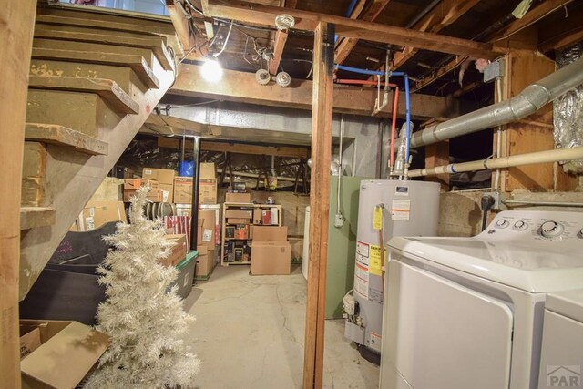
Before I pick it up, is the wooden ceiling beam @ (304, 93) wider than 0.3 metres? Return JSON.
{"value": false}
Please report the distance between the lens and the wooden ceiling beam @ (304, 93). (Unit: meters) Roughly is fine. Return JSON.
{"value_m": 2.3}
